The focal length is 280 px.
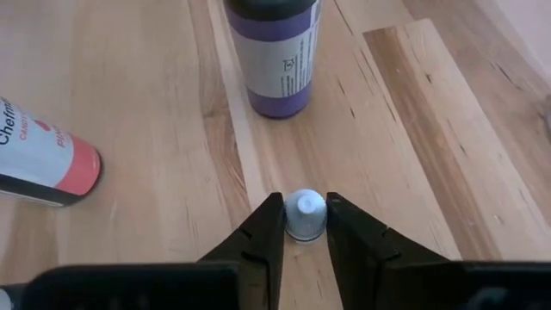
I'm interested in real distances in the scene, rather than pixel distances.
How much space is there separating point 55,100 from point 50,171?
73 mm

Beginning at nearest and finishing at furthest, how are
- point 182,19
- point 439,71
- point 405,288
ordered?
point 405,288, point 439,71, point 182,19

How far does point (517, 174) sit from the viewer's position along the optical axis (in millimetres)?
137

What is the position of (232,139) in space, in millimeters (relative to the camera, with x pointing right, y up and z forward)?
(-25, 9, 149)

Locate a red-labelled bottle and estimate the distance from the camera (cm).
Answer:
(44, 168), 11.0 cm

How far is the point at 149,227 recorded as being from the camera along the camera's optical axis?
0.135 meters

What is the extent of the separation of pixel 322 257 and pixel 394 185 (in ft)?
0.163

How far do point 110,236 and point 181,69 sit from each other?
0.099 metres

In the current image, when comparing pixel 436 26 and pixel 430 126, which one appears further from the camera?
pixel 436 26

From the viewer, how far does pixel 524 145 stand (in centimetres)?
14.2

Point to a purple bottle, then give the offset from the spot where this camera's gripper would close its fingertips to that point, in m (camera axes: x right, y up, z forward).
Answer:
(274, 52), offset (-0.013, 0.056, -0.007)

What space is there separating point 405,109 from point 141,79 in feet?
0.500

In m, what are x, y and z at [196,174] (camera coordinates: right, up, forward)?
(-0.043, -0.009, 0.143)

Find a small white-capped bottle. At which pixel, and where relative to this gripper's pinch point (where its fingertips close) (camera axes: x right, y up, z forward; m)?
(305, 213), offset (-0.003, 0.000, -0.019)

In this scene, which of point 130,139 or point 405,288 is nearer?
point 405,288

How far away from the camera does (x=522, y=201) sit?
0.132 m

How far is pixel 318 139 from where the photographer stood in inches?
5.79

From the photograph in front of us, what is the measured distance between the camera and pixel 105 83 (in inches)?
6.49

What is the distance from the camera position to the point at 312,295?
12.2cm

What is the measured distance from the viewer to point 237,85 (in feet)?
0.527
